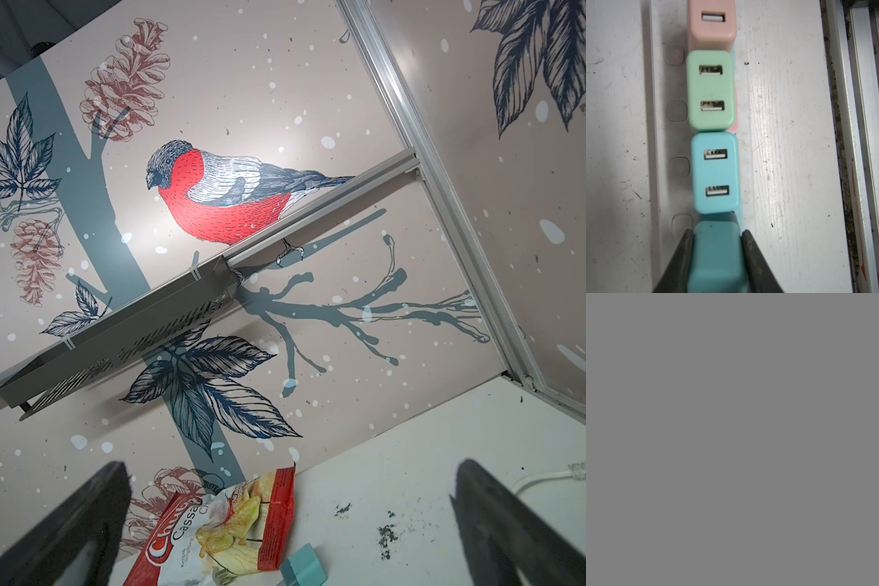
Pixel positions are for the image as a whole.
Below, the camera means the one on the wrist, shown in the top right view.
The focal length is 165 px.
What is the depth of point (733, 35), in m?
0.088
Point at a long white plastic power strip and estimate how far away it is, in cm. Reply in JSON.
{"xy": [658, 126], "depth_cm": 12.9}
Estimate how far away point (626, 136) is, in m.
0.155
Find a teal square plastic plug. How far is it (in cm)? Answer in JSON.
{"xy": [716, 256], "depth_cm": 7.4}
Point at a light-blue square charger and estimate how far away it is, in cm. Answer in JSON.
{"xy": [714, 172], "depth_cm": 8.7}
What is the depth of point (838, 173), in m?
0.176
